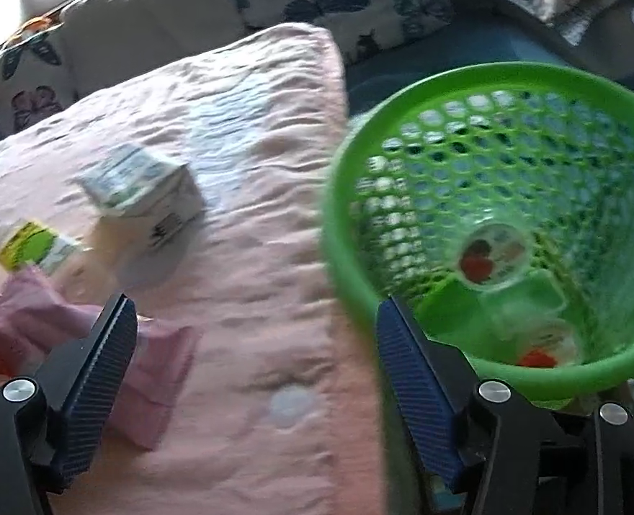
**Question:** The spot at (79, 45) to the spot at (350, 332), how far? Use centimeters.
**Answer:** about 136 centimeters

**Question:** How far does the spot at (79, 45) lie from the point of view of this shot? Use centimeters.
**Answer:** about 113 centimeters

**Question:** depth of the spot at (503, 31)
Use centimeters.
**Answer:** about 101 centimeters

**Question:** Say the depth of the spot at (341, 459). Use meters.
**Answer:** about 0.18 meters

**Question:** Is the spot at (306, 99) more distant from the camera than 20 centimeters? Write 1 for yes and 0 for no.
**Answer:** 1

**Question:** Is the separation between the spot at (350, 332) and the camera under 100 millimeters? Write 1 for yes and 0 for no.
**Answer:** 0

